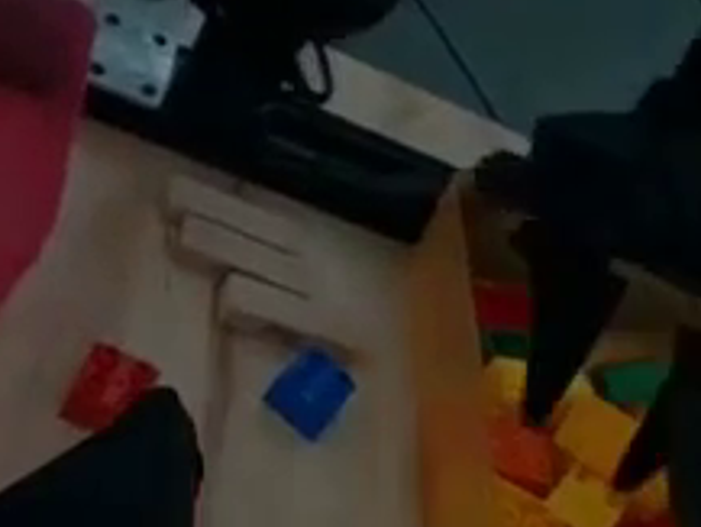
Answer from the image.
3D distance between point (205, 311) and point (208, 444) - 0.080 m
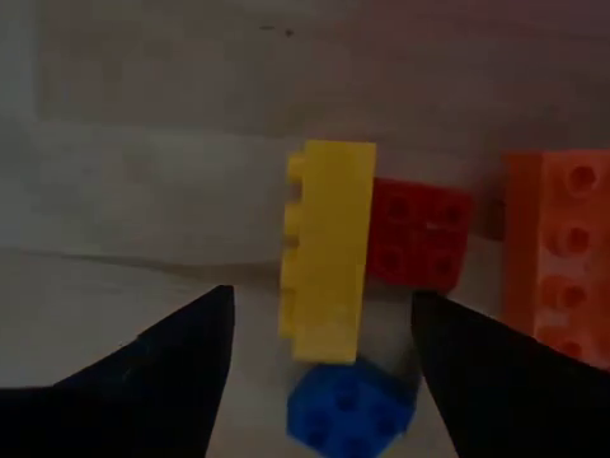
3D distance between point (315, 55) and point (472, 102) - 0.055 m
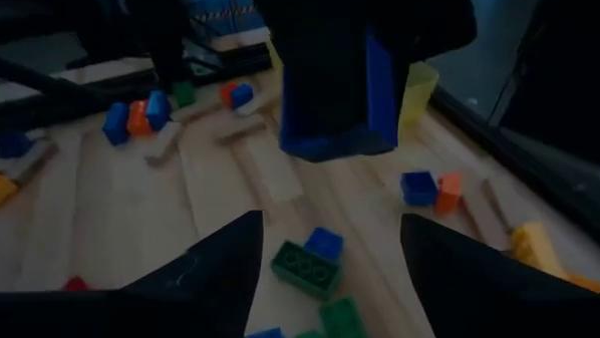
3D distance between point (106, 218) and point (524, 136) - 1.858 m
